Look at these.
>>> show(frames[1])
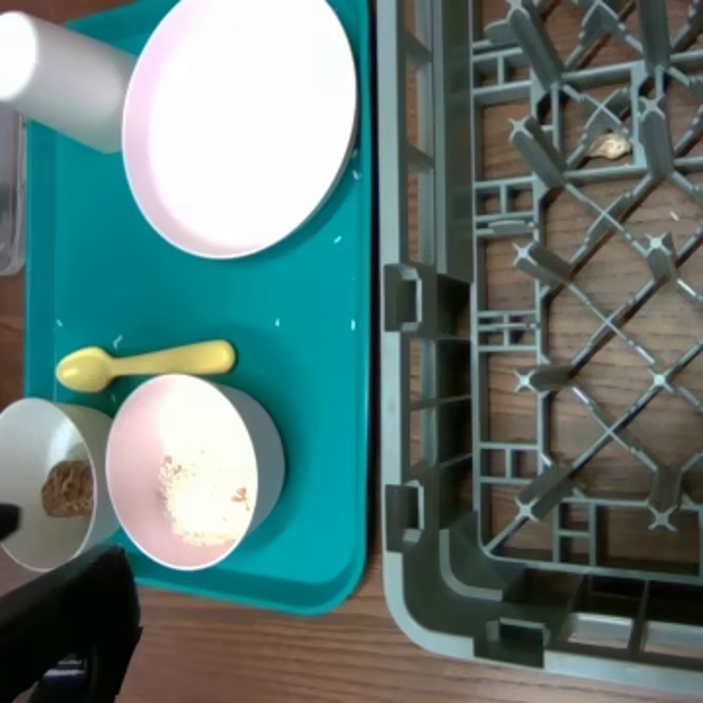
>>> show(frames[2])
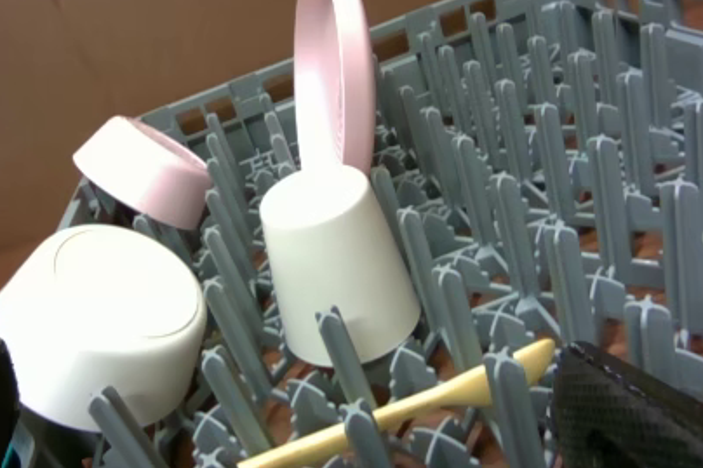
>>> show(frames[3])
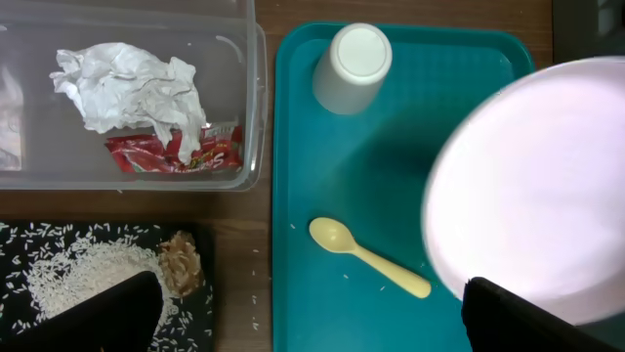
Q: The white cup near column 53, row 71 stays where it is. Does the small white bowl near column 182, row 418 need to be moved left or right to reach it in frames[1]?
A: left
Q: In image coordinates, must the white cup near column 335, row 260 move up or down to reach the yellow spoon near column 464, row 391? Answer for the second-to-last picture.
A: down
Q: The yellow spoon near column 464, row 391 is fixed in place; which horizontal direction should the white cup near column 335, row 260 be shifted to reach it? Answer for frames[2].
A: right
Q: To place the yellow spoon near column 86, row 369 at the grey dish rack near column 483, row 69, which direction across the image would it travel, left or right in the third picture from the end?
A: right
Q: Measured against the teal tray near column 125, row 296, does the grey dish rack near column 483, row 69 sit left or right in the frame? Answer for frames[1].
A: right
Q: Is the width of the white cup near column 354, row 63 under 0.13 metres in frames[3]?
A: yes
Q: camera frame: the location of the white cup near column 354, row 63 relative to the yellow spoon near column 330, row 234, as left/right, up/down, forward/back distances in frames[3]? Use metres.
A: right: 0.018; up: 0.163; back: 0.071
